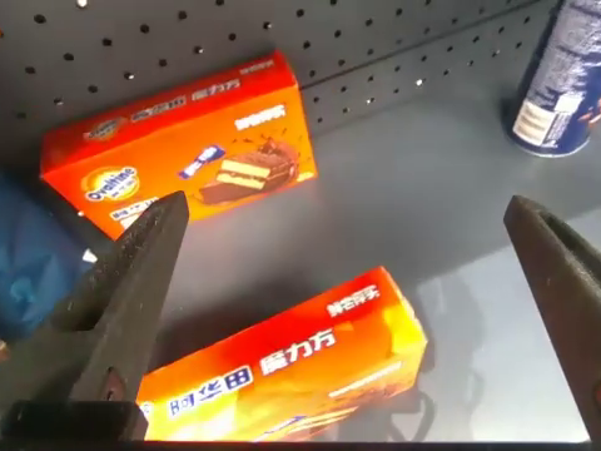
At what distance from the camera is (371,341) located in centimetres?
17.0

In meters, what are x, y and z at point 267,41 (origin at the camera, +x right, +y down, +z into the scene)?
(-0.022, -0.126, 0.288)

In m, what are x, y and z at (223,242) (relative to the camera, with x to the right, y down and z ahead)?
(-0.060, 0.013, 0.327)

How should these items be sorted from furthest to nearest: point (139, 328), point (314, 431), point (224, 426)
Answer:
point (314, 431), point (224, 426), point (139, 328)

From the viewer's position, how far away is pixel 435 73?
1.180 feet

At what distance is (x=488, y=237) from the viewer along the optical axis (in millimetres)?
295

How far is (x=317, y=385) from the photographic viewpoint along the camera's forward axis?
0.546ft

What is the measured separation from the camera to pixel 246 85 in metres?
0.273

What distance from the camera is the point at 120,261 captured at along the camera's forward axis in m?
0.093

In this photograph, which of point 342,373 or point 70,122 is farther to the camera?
point 70,122

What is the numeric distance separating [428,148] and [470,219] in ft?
0.246

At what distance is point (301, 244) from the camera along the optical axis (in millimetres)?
315

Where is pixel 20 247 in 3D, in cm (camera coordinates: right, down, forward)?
(-16.6, 1.3, 25.1)

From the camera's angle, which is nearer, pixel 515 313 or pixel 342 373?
pixel 342 373

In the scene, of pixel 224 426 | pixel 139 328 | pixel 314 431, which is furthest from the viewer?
pixel 314 431

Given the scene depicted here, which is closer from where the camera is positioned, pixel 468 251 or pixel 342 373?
pixel 342 373

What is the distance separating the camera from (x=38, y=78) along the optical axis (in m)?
0.255

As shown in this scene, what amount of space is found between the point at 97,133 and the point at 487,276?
0.907 ft

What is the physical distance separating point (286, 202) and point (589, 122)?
9.00 inches

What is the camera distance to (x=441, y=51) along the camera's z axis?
0.345m

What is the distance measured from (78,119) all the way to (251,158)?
4.64 inches

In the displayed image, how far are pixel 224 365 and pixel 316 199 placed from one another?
7.32 inches

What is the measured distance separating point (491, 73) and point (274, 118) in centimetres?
22.6
